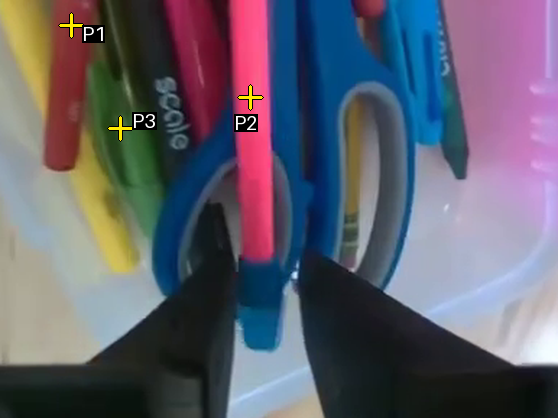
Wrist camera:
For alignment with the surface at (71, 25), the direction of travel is left.
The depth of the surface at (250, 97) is 9.1 centimetres.
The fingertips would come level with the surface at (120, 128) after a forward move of 1.8 centimetres.
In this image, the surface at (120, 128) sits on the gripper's left.
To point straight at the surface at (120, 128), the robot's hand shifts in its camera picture up.
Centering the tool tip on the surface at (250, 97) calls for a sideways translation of 0.5 centimetres left.
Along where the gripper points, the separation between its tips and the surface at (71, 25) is 0.7 centimetres.
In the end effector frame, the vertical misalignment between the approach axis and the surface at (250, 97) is 4.0 centimetres up.
